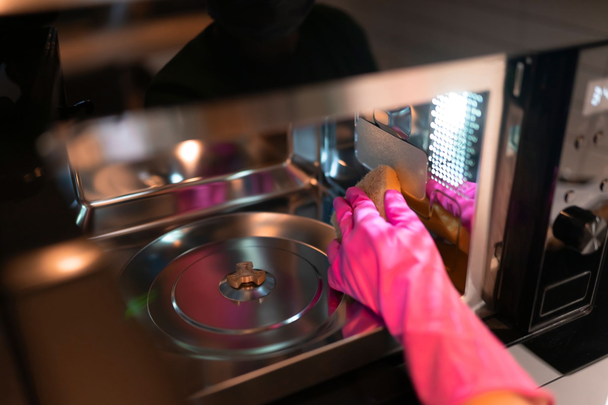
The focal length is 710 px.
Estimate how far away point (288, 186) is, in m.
1.049
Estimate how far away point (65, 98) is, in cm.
54.1
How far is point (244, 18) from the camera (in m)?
0.550
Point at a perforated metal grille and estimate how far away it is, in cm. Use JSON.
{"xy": [455, 139], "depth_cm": 74.9}
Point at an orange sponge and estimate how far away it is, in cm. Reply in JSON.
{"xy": [375, 189], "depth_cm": 79.9}
